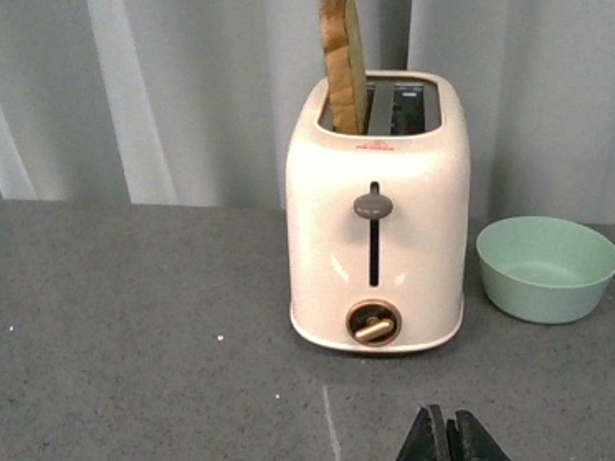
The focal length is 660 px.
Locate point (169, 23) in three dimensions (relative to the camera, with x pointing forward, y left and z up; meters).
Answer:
(0.659, 0.128, 0.193)

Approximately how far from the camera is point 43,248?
69.1 cm

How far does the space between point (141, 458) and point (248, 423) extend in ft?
0.233

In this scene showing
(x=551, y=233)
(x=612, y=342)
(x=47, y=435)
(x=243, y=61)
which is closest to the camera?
(x=47, y=435)

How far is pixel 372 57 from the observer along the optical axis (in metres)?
0.640

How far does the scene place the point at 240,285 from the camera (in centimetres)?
60.8

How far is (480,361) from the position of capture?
0.488 meters

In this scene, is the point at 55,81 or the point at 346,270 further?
the point at 55,81

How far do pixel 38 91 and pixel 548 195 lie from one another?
1.784 ft

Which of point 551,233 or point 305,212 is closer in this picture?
point 305,212

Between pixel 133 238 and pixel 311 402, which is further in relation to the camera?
pixel 133 238

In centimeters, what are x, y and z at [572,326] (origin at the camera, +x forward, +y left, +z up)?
(52.2, -21.9, -7.9)

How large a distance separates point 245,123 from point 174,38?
11.0 centimetres

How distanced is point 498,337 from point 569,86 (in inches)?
10.64

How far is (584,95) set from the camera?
62.4 centimetres

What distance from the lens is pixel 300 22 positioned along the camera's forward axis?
2.045ft

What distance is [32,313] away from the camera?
1.915 ft

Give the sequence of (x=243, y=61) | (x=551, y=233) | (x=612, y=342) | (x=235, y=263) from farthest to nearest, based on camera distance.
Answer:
(x=243, y=61) → (x=235, y=263) → (x=551, y=233) → (x=612, y=342)

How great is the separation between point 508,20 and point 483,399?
14.31 inches

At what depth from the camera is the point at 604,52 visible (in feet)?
1.965

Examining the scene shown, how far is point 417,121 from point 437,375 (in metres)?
0.192

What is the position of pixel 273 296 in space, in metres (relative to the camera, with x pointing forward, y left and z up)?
(0.586, 0.029, -0.059)

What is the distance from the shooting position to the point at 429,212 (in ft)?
1.407
